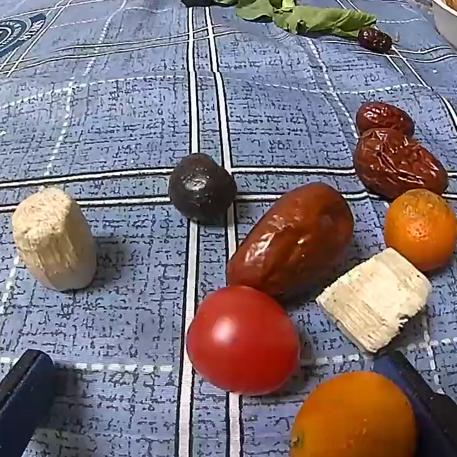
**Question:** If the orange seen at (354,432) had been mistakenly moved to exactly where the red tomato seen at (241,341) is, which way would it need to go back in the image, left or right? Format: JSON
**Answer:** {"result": "right"}

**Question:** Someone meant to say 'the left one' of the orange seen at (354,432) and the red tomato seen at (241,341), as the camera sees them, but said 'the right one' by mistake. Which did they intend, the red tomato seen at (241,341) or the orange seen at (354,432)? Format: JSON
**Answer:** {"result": "the red tomato"}

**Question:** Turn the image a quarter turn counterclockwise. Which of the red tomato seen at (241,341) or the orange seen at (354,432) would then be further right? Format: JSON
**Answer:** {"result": "the orange"}

